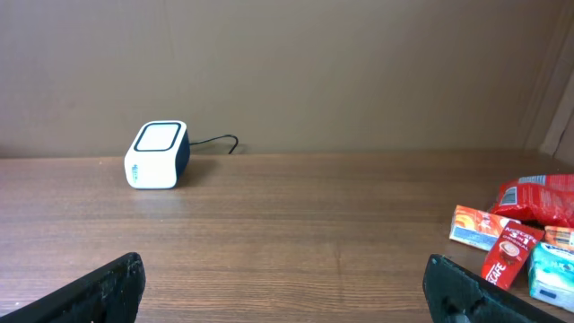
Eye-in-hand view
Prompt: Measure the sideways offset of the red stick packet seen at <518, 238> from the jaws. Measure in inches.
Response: Maybe 10.5 in right.

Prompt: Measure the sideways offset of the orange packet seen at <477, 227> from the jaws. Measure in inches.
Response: Maybe 9.4 in right.

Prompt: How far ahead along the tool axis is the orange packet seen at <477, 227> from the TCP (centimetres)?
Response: Something like 22.3 cm.

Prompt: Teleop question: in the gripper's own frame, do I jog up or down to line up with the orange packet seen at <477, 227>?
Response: Shift down.

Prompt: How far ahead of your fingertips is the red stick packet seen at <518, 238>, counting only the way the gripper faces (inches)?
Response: Estimated 7.6 in.

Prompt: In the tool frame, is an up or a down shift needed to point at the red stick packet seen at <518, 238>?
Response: It's down.

